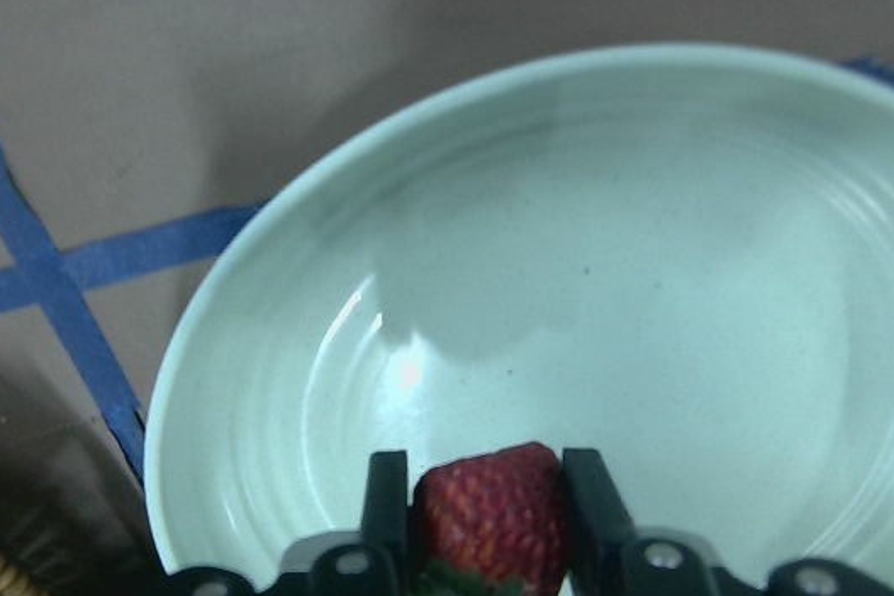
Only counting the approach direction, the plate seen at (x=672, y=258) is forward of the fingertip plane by 17 millimeters.
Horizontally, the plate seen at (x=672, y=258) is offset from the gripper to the right.
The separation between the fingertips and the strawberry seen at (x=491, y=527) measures 27 millimeters.
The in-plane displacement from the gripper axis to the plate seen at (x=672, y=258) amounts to 39 millimeters right and 45 millimeters up.
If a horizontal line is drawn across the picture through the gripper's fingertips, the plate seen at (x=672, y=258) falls above it.
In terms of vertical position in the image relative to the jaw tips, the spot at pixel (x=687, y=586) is further down.
